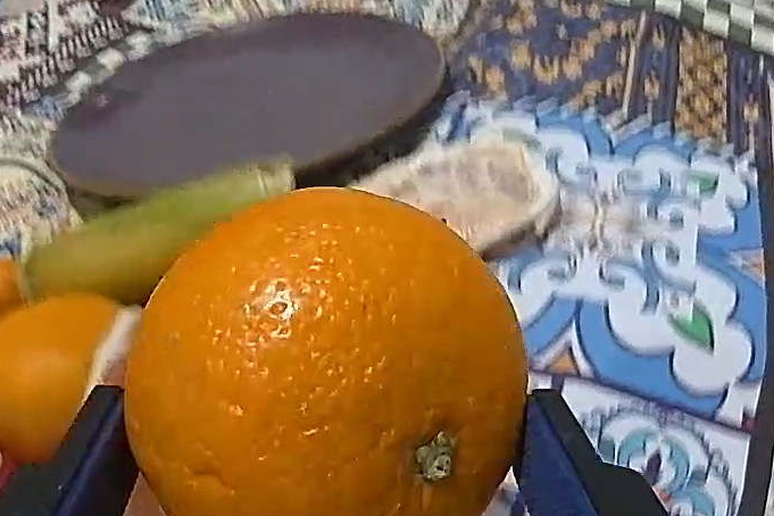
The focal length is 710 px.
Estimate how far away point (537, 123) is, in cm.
27.8
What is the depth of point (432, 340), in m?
0.10
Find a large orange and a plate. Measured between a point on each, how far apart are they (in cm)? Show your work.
Large orange: pixel (325, 366), depth ~ 9.1 cm
Plate: pixel (306, 89), depth ~ 33.7 cm
Difference in the image plane ~ 8.7 cm
Depth difference = 33.7 - 9.1 = 24.6 cm
Total distance = sqrt(difference in the image plane**2 + depth difference**2) = sqrt(8.7**2 + 24.6**2) = 26.1 cm
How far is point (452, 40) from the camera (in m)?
0.35
